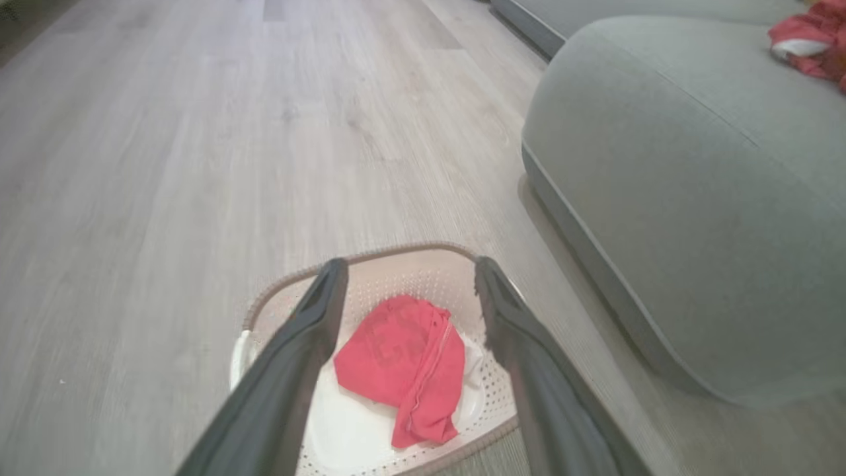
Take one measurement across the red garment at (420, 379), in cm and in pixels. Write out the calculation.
Physical span ≈ 16.8 cm
Edge pixels: (366, 316), (451, 414)
Span in pixels = √((451 − 366)² + (414 − 316)²) = 130 px
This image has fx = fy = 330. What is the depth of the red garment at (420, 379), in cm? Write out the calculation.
Depth = focal length × physical span / span in pixels = 330 × 16.8 / 130 = 42.6 cm
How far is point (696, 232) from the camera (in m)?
0.344
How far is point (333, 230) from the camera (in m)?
0.618
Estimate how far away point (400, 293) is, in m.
0.476
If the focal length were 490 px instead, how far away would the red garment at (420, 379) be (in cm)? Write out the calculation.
Depth = focal length × physical span / span in pixels = 490 × 16.8 / 130 = 63.3 cm
